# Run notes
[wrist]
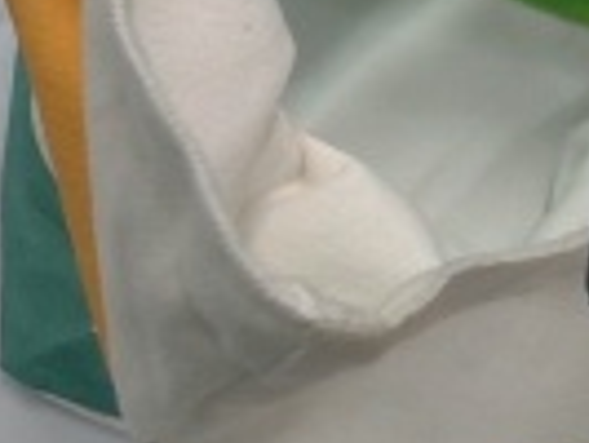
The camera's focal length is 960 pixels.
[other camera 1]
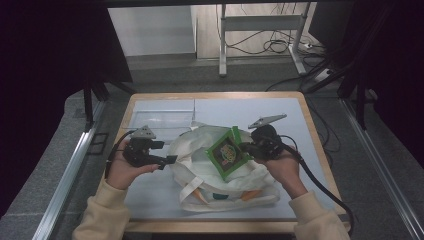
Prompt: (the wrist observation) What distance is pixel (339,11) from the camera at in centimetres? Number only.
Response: 28.1

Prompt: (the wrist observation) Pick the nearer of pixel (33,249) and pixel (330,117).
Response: pixel (33,249)

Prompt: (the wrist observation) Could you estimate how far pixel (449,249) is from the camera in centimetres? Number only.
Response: 25.3

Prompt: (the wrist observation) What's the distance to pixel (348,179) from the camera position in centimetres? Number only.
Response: 19.9

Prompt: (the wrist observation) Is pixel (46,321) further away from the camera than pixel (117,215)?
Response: Yes

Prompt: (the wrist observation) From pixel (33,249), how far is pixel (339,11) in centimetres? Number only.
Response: 11.7

